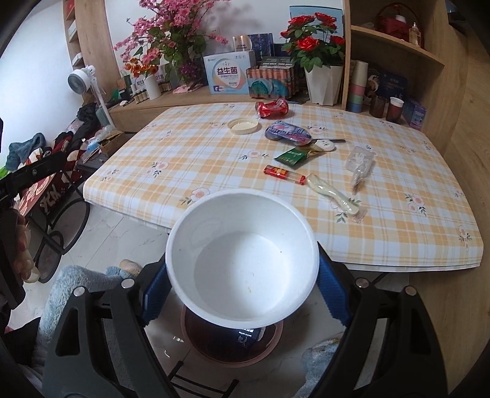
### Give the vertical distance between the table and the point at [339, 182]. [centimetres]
0.0cm

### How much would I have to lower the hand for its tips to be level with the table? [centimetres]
13.9cm

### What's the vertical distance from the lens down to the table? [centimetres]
25.8cm

